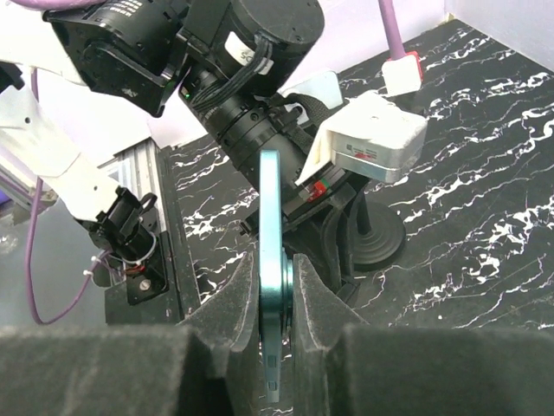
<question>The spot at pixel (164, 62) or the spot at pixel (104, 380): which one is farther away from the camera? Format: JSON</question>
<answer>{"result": "spot at pixel (164, 62)"}</answer>
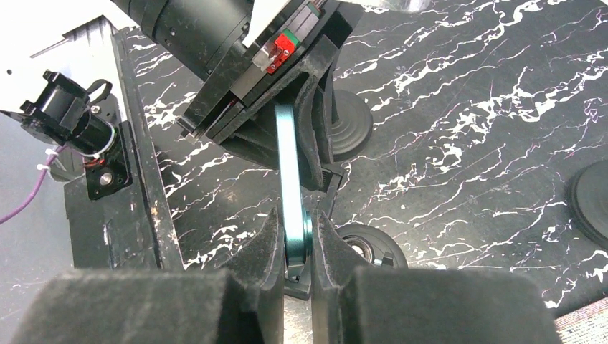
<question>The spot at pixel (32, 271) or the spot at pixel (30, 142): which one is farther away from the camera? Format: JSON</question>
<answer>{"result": "spot at pixel (30, 142)"}</answer>
